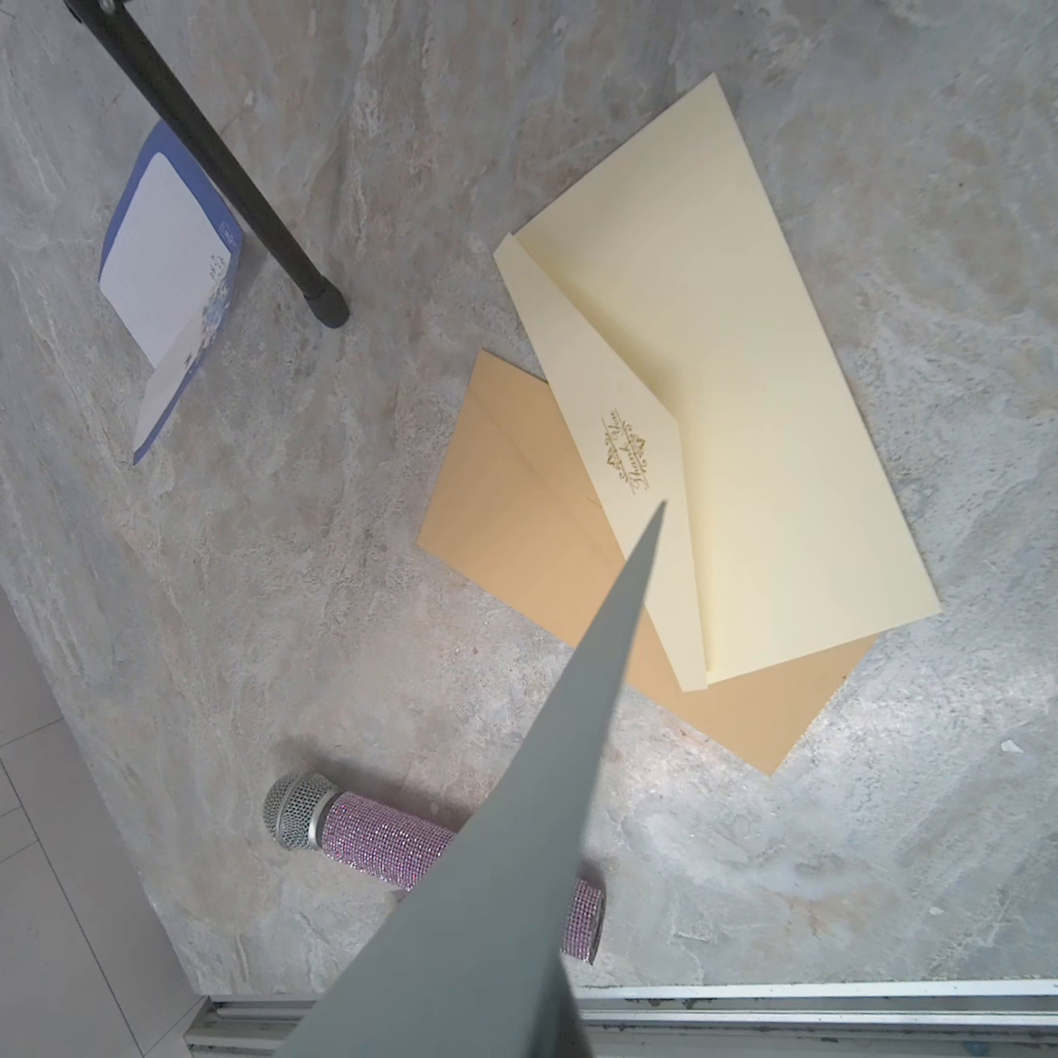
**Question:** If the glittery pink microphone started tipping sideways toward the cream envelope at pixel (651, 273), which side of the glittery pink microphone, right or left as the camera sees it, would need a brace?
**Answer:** right

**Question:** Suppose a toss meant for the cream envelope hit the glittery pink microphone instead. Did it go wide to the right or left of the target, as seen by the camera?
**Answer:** left

